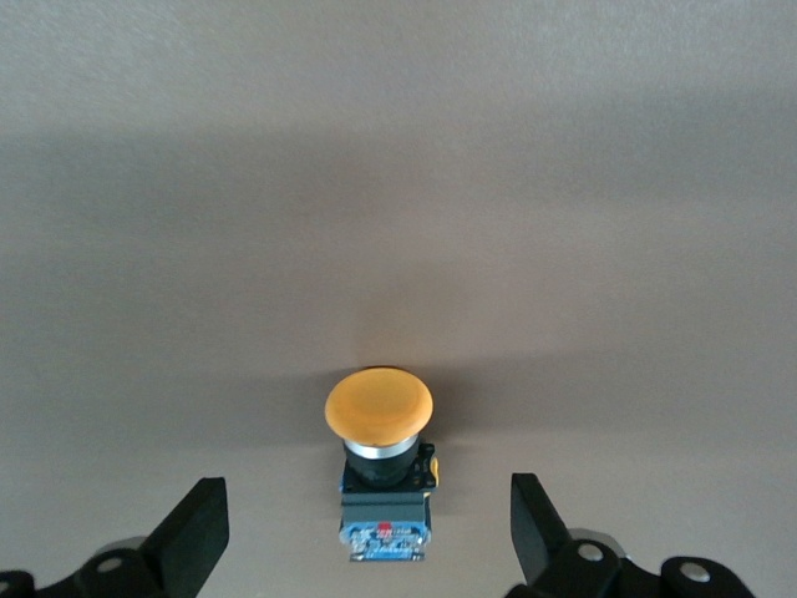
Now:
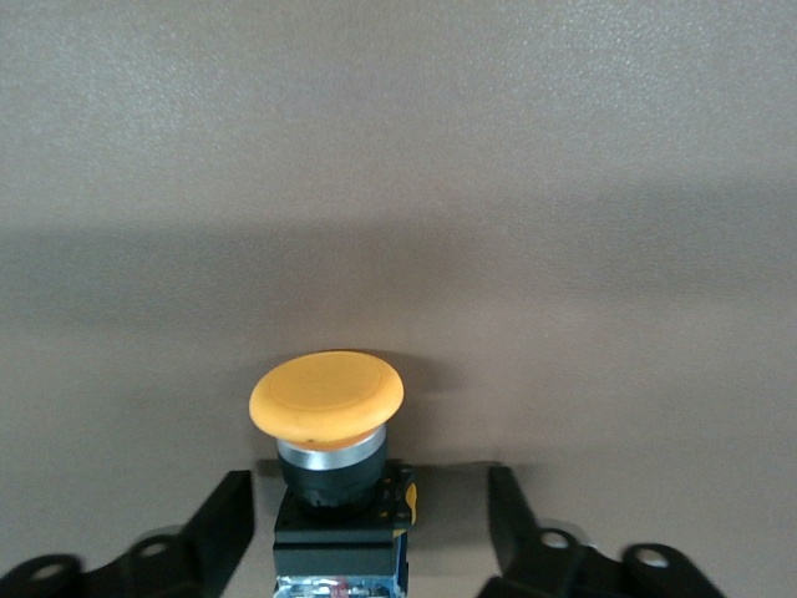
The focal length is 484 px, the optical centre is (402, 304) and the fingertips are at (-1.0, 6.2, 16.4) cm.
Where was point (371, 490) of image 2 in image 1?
[408, 468]
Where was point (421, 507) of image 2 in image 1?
[439, 470]
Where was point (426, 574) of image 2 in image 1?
[442, 513]
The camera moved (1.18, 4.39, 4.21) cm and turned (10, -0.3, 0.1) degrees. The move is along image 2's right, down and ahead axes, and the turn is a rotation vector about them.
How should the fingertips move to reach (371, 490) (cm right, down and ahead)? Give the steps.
Same point in image 1: (408, 468)
Lens distortion: small
With the camera's turn undone = (408, 468) rotated by (-10, 0.3, -0.1) degrees = (412, 569)
Disparity in y = 569 - 490 = 79 px
Pixels from centre = 569 - 304 = 265 px
Depth = (focal length * move down - pixels from centre * move ahead) / disparity = (484 * 4.39 - 265 * 4.21) / 79 = (2124.76 - 1115.65) / 79 = 1009.11 / 79 = 12.8 cm
Right of the camera = (x - centre x) * depth / focal length = (371 - 402) * 12.8 / 484 = -0.8 cm
Down from the camera = (y - centre y) * depth / focal length = (490 - 304) * 12.8 / 484 = 4.9 cm
From the fingertips = (right, down, depth) - fingertips = (-0.8, 4.9, 12.8) - (-1.0, 6.2, 16.4) = (0.2, -1.3, -3.6) cm
Between the fingers? maybe
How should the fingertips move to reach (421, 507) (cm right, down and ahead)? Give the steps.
Same point in image 1: (439, 470)
Lens distortion: small
With the camera's turn undone = (439, 470) rotated by (-10, 0.3, -0.1) degrees = (445, 572)
Disparity in y = 572 - 507 = 65 px
Pixels from centre = 572 - 304 = 268 px
Depth = (focal length * move down - pixels from centre * move ahead) / disparity = (484 * 4.39 - 268 * 4.21) / 65 = (2124.76 - 1128.28) / 65 = 996.48 / 65 = 15.3 cm
Right of the camera = (x - centre x) * depth / focal length = (421 - 402) * 15.3 / 484 = 0.6 cm
Down from the camera = (y - centre y) * depth / focal length = (507 - 304) * 15.3 / 484 = 6.4 cm
From the fingertips = (right, down, depth) - fingertips = (0.6, 6.4, 15.3) - (-1.0, 6.2, 16.4) = (1.6, 0.2, -1.1) cm
Between the fingers? yes
